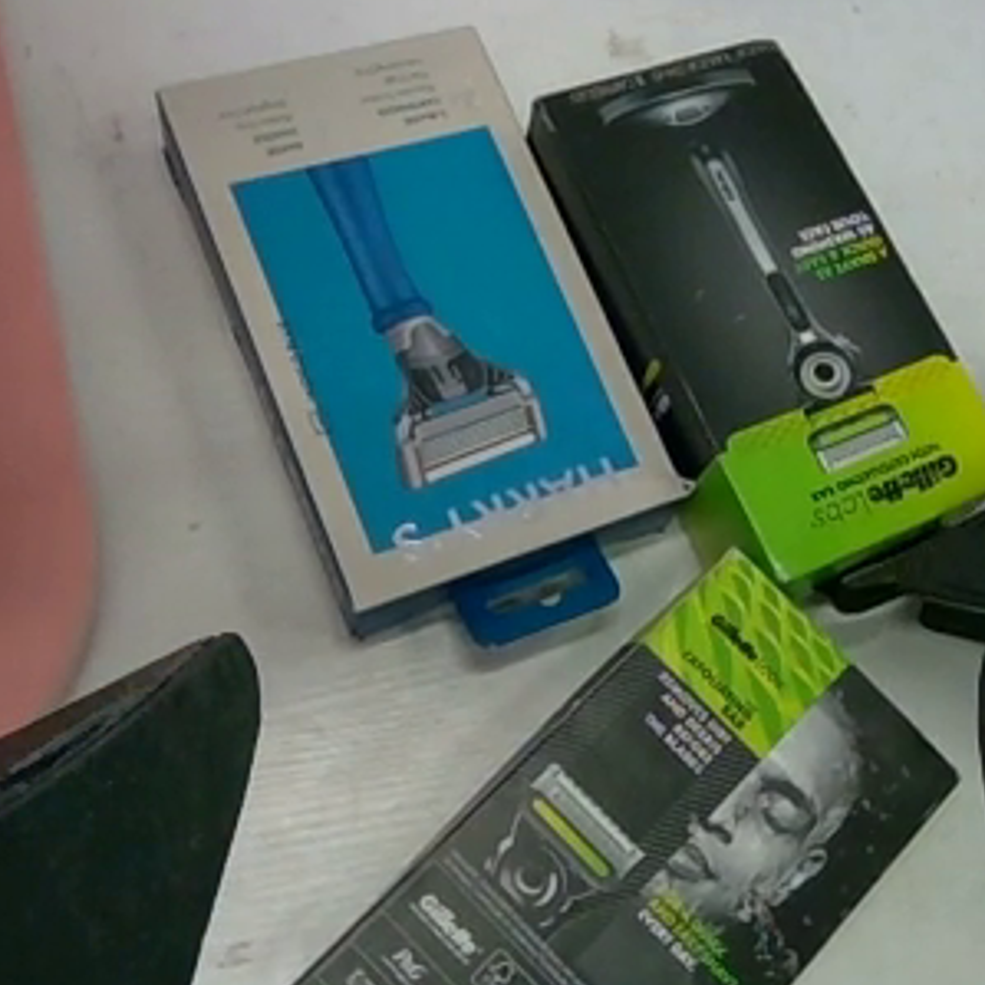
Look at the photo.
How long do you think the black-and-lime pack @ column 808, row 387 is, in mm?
182
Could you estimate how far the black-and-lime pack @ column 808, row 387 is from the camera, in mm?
420
